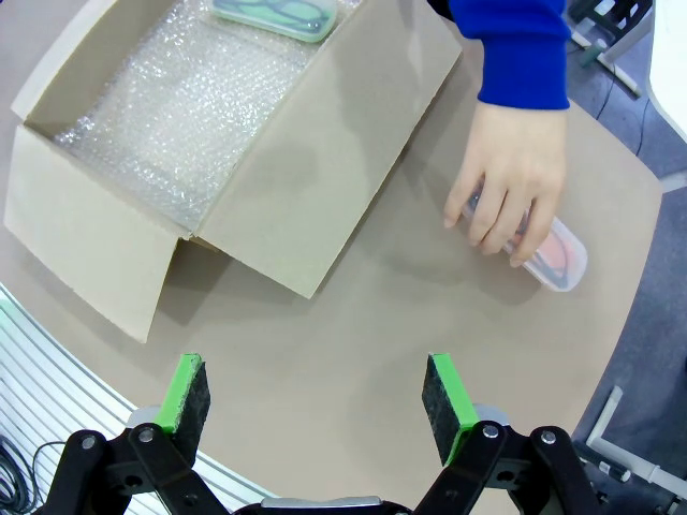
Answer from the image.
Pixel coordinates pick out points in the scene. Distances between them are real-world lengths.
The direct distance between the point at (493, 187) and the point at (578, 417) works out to 31.5cm.
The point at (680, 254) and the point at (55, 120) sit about 216.8cm from each other.
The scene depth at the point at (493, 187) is 29.6cm.
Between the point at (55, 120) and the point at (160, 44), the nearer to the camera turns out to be the point at (55, 120).
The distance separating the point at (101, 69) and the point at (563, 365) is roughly 64.5cm.
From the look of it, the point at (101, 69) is 35.1cm from the camera.
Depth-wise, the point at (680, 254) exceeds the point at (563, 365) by 94.4cm.
